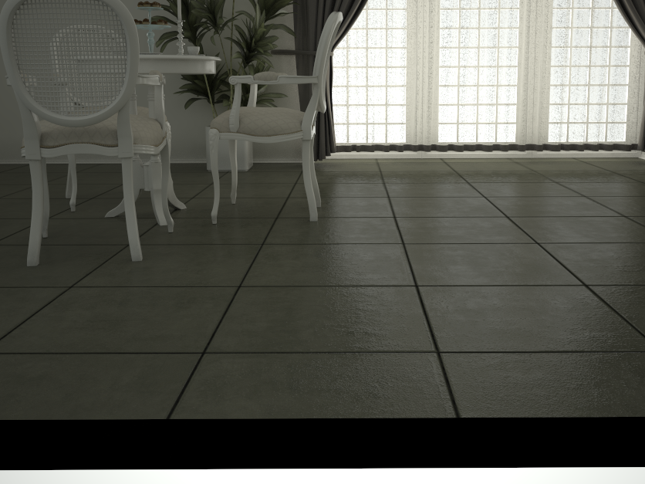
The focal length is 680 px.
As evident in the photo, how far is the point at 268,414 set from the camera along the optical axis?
59.2 inches

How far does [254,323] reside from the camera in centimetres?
205

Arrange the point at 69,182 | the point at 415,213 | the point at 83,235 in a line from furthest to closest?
1. the point at 69,182
2. the point at 415,213
3. the point at 83,235

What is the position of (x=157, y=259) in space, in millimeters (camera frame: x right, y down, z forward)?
(-661, 69, 2773)

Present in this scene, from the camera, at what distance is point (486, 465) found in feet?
4.86

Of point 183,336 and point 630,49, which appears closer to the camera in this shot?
point 183,336

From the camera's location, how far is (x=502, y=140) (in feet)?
18.8

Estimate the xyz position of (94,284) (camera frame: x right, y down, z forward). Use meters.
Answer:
(-0.80, 0.15, 2.46)

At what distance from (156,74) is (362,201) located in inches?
63.0

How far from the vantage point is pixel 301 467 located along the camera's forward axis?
1490 millimetres

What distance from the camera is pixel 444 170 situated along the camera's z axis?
211 inches

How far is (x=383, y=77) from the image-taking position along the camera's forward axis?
18.8 feet

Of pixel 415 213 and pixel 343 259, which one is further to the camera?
pixel 415 213

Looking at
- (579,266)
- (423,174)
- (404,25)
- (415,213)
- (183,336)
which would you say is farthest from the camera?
(404,25)

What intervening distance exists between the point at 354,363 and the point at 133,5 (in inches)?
192

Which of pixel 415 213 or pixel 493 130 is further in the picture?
pixel 493 130

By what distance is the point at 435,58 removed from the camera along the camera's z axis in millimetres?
5682

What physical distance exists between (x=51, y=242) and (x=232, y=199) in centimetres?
113

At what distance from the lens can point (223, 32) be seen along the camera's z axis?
5.72 metres

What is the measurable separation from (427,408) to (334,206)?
7.95 ft

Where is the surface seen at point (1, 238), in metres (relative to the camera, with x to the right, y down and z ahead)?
(-1.47, -0.02, 3.19)

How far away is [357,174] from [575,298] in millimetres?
3050

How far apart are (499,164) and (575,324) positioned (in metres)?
3.84
